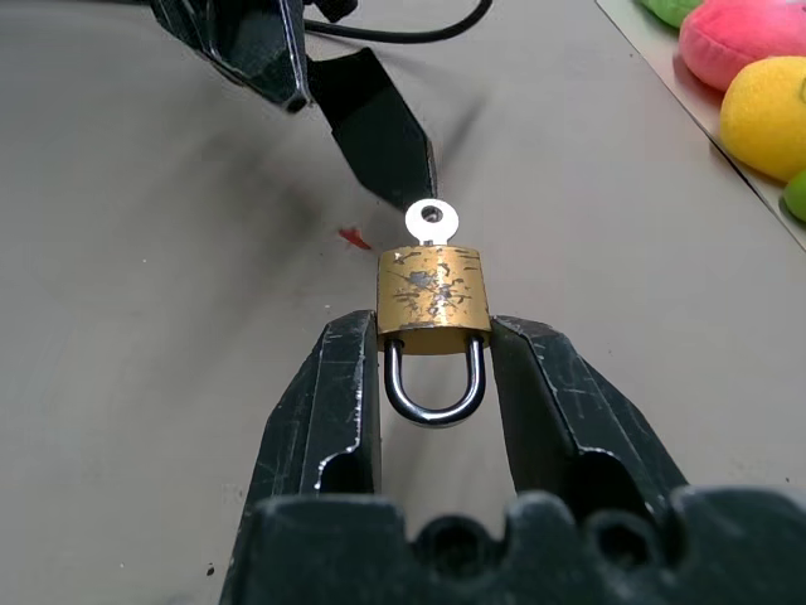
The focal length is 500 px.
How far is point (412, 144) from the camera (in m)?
0.16
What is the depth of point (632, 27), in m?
0.34
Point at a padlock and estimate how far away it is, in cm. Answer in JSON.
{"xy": [432, 296], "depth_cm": 10.1}
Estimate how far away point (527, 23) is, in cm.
32.0
